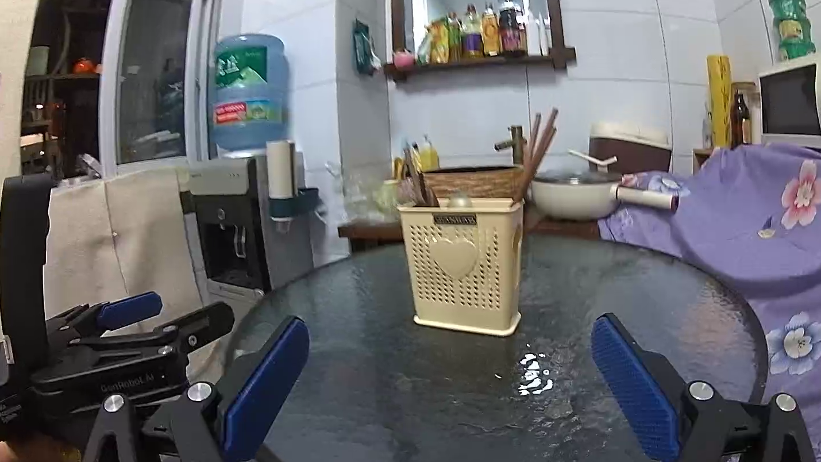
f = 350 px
Prompt: The holder width?
(A) 138 mm
(B) 238 mm
Response: (A) 138 mm

Prompt: Which object, the white pan or the holder, has more distance to the camera?
(A) the holder
(B) the white pan
Response: (B) the white pan

